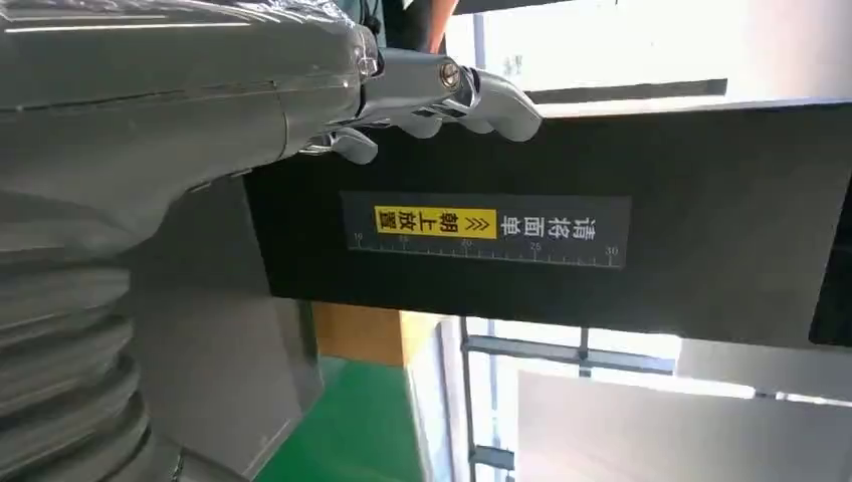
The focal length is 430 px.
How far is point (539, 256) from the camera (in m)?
0.26
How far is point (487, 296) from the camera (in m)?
0.28
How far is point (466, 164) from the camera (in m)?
0.26
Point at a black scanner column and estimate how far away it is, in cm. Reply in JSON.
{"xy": [623, 230], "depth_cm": 23.6}
